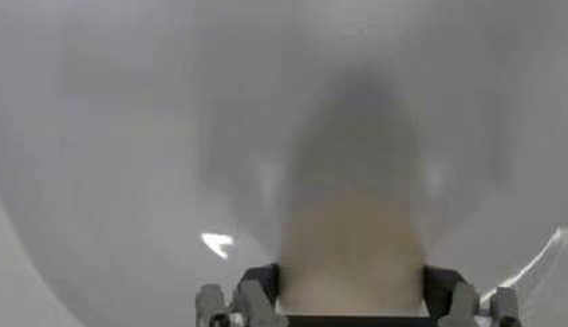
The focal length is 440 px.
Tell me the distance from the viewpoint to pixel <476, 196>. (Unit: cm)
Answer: 24.5
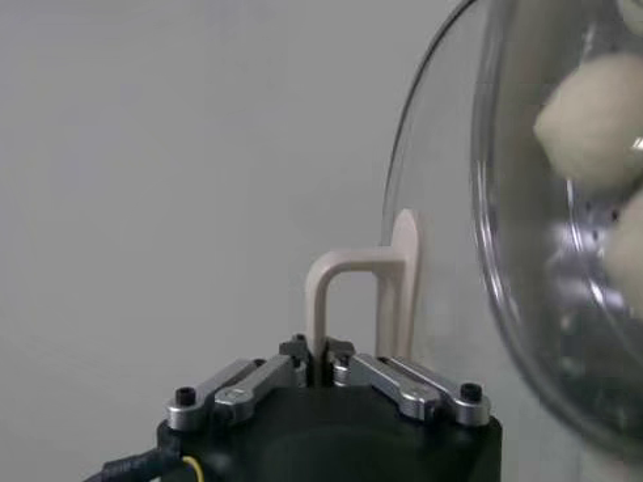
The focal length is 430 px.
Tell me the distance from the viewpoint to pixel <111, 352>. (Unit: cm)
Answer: 59.0
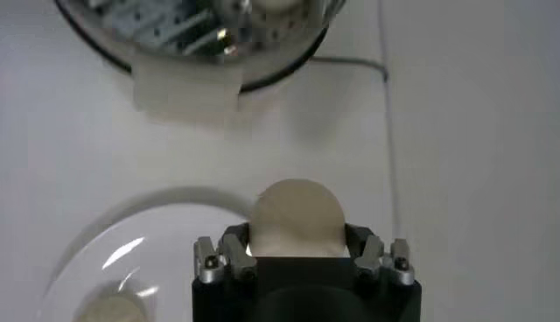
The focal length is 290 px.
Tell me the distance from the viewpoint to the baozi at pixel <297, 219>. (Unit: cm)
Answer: 21.0
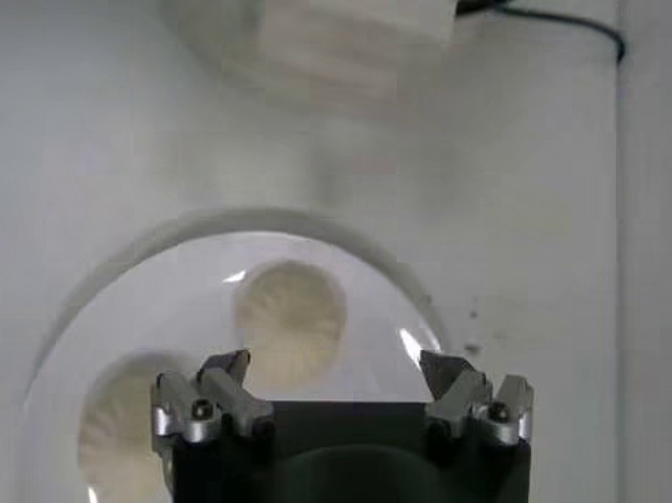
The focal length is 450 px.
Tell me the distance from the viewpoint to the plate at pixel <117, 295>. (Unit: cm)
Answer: 30.3
